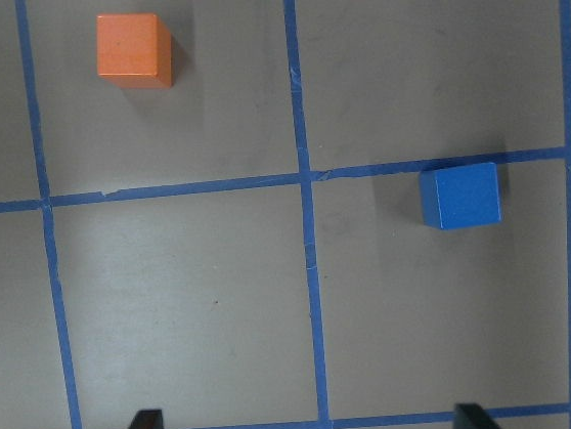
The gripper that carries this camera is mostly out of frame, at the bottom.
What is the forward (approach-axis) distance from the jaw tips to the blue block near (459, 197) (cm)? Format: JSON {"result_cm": 23.3}
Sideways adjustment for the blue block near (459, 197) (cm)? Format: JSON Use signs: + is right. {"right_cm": 14.0}
